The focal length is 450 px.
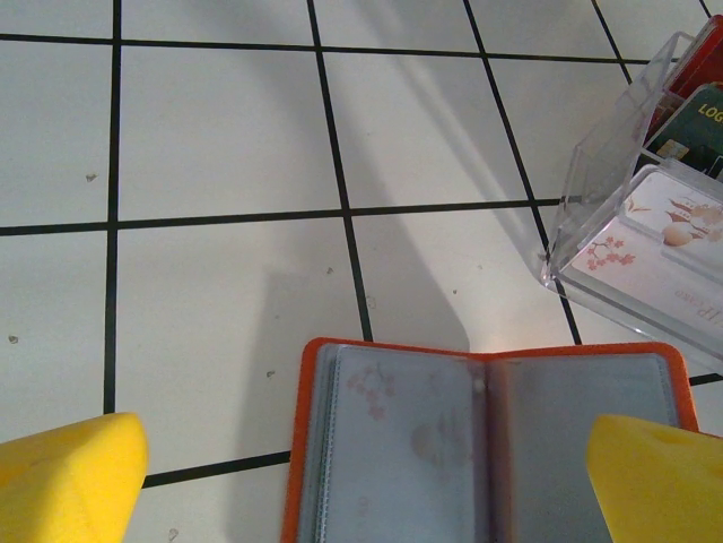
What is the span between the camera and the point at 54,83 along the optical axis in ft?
0.66

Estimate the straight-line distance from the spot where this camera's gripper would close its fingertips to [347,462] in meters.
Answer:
0.07

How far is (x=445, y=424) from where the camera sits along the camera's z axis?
17.2 centimetres

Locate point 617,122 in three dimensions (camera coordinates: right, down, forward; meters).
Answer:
(0.129, -0.075, 0.221)

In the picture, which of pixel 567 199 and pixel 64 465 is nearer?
pixel 64 465

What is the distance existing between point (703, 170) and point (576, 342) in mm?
99

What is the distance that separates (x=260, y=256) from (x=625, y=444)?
14.9cm

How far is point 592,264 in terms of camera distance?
0.694 feet

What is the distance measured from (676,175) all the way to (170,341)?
213 mm

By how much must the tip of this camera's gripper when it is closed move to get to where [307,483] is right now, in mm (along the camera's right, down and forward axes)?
(-20, 40, 64)

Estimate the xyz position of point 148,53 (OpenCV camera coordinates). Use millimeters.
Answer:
(-104, -108, 217)

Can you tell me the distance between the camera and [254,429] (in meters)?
0.17

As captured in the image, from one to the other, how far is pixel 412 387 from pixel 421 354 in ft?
0.05

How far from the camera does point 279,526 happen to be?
0.518ft

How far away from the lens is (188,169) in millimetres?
200

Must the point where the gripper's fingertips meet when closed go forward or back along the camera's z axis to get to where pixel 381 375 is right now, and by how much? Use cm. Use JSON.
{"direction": "forward", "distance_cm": 8.0}

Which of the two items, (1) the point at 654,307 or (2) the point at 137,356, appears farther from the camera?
(1) the point at 654,307

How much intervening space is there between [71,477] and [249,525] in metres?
0.10

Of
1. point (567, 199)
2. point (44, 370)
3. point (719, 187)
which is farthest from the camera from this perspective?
point (567, 199)

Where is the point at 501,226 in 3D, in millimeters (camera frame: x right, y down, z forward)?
(71, -24, 223)

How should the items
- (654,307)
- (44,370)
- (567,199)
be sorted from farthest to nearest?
1. (567,199)
2. (654,307)
3. (44,370)

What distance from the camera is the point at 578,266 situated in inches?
8.41

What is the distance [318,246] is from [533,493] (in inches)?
5.03

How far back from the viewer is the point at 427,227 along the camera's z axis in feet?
0.70

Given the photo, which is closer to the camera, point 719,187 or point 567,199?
point 719,187

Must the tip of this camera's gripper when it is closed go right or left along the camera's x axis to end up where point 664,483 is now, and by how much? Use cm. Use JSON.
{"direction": "right", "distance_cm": 4.8}

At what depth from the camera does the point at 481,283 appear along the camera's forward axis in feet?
0.69
